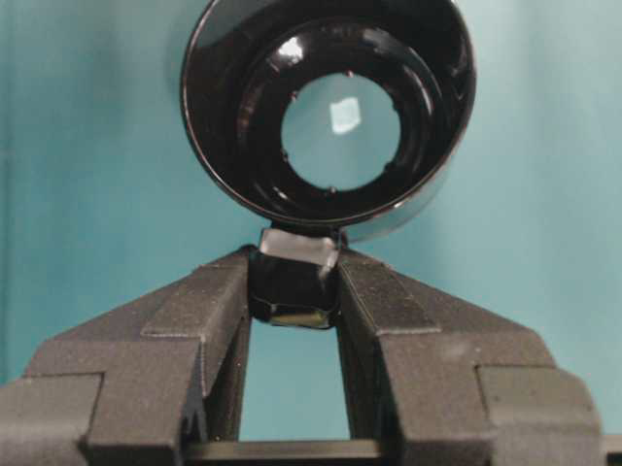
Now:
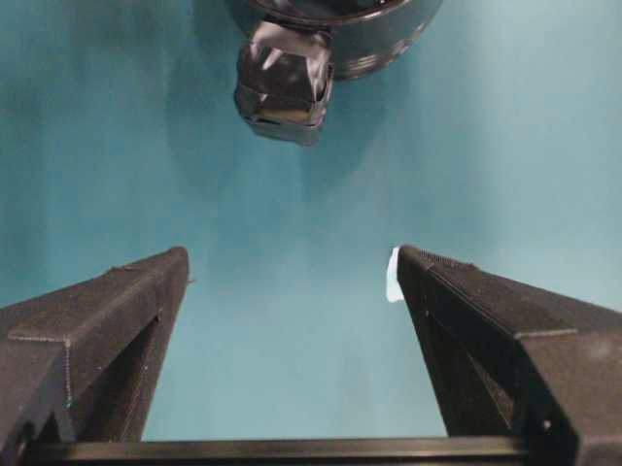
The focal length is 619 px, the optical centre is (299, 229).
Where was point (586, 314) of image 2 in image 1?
on the gripper
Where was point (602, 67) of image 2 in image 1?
[535, 190]
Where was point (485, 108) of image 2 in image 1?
[440, 225]
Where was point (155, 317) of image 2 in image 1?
on the gripper
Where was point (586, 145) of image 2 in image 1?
[526, 254]
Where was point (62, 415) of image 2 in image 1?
on the gripper
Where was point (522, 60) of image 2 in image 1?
[469, 186]
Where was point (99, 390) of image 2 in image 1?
on the gripper
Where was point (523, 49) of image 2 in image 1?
[469, 177]
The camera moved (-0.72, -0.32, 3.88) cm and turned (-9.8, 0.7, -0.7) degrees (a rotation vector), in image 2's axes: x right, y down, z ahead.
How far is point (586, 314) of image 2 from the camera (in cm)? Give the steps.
In image 1: it moves with the camera, so can't triangulate
Depth by eye ≈ 10.5 cm
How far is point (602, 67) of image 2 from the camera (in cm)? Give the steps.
In image 1: (535, 190)
Lens distortion: small
Corrected for the turn = (535, 190) rotated by (9.8, -0.7, 0.7) degrees = (533, 85)
Disparity in x = 533 - 602 = -69 px
Pixels from centre = 533 - 299 = 234 px
Depth = (focal length * move right - pixels from centre * move ahead) / disparity = (619 * (-0.72) - 234 * 3.88) / (-69) = (-445.68 - 907.92) / (-69) = -1353.6 / (-69) = 19.6 cm
